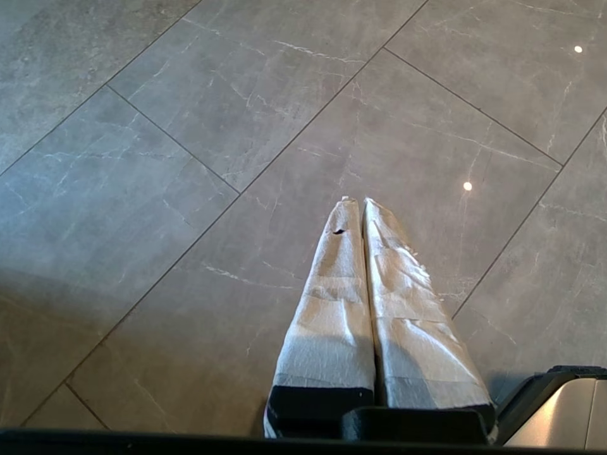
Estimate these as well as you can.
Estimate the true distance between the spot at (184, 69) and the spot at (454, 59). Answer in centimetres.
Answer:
54.7
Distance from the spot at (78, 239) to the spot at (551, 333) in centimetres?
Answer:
81.9
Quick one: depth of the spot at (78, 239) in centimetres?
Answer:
73.7
